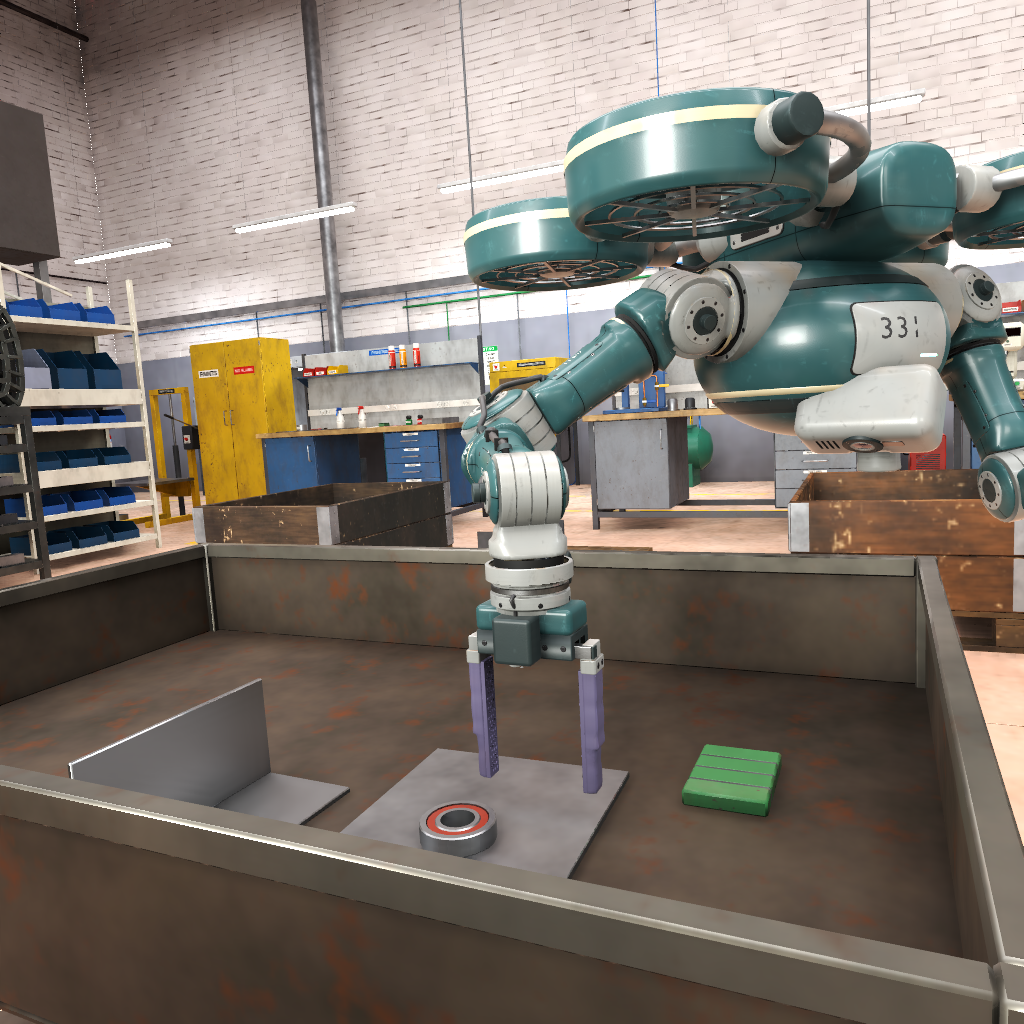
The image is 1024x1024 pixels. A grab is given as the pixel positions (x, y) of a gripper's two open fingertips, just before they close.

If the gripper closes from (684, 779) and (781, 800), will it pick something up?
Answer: Yes

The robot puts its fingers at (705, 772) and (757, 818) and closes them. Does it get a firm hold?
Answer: No

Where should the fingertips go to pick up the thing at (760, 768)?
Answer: [[683, 775], [787, 789]]

